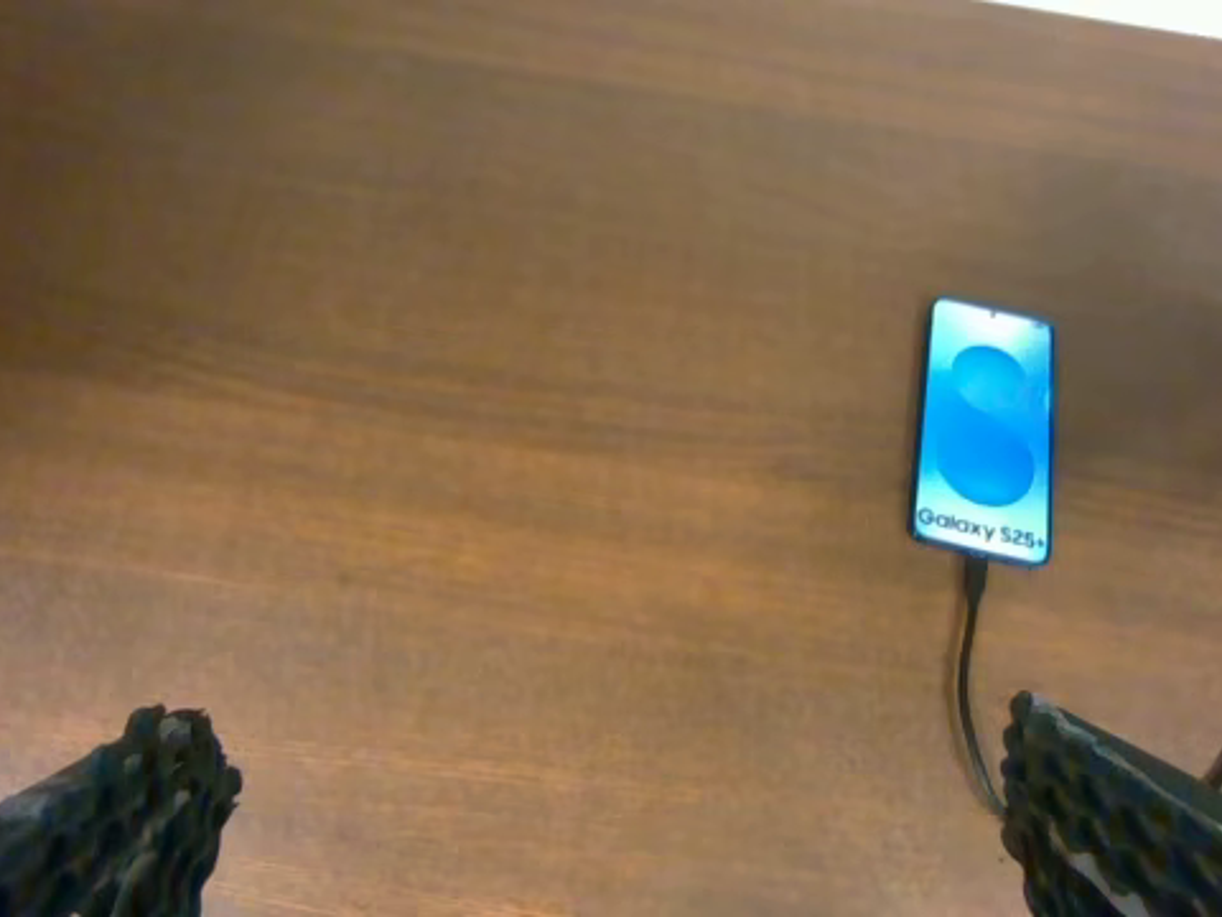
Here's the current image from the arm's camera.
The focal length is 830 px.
[request] The phone at (981,492) less wide than 140 millimetres? (yes/no)
[reply] yes
[request] Give me the depth of the phone at (981,492). Roughly is fine. Spell it out.
[reply] four hundred forty-six millimetres
